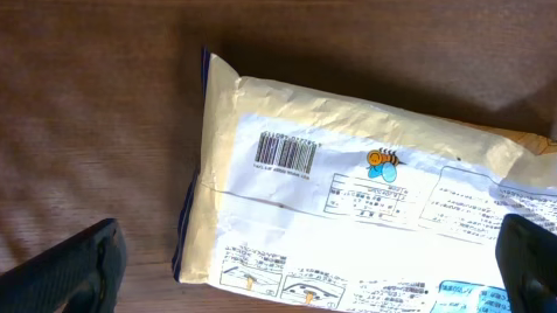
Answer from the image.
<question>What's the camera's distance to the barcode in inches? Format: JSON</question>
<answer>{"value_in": 6.5}</answer>
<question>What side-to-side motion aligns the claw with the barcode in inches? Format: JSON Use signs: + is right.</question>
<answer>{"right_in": -0.5}</answer>
